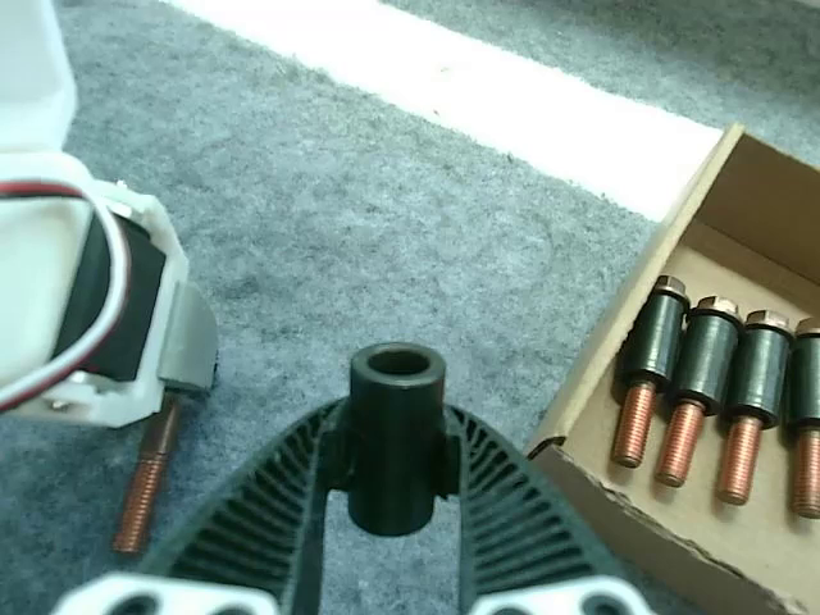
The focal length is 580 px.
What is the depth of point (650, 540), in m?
0.159
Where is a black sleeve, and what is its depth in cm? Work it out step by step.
Pixel: (396, 437)
Edge pixels: (387, 536), (402, 343)
Size in the image = sqrt((402 - 387)^2 + (536 - 343)^2) = 194 px
Real size: about 3.8 cm
Depth = focal length * real size / size in the image = 580 * 3.8 / 194 = 11.4 cm
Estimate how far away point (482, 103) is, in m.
0.285
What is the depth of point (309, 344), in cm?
21.3
